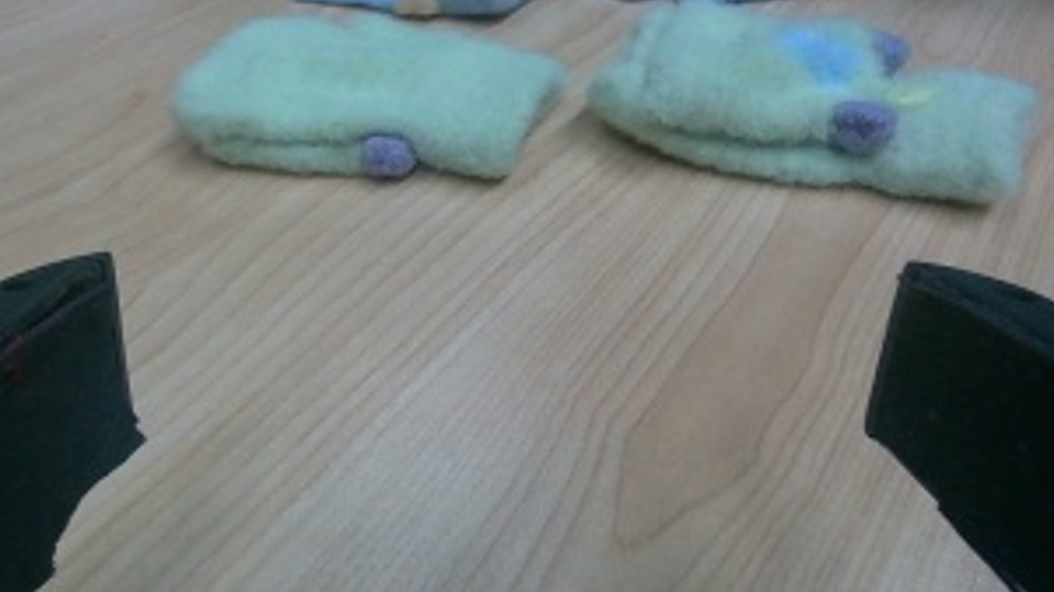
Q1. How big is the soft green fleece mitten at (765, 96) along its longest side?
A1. 4.5 inches

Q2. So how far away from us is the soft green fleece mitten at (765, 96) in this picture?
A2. 8.3 inches

